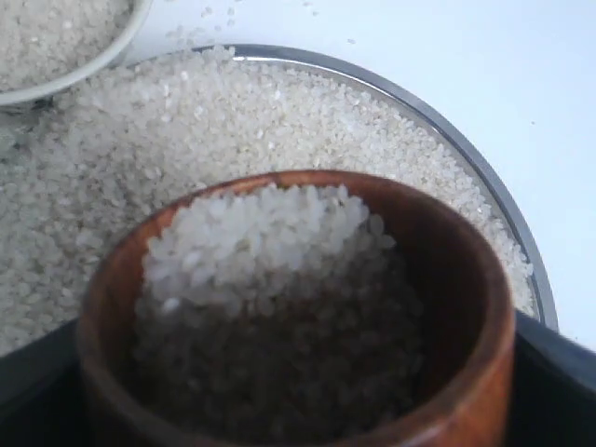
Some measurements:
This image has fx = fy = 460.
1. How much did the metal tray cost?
I can't tell the metal tray's price from the photo.
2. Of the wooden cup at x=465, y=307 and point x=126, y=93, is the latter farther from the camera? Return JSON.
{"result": true}
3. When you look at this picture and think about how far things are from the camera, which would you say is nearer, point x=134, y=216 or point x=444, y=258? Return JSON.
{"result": "point x=444, y=258"}
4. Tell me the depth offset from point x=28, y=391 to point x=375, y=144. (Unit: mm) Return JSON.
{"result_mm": 140}
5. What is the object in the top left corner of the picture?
A white bowl
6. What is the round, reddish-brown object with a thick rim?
A wooden cup or bowl
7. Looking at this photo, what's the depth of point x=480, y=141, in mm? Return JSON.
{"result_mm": 260}
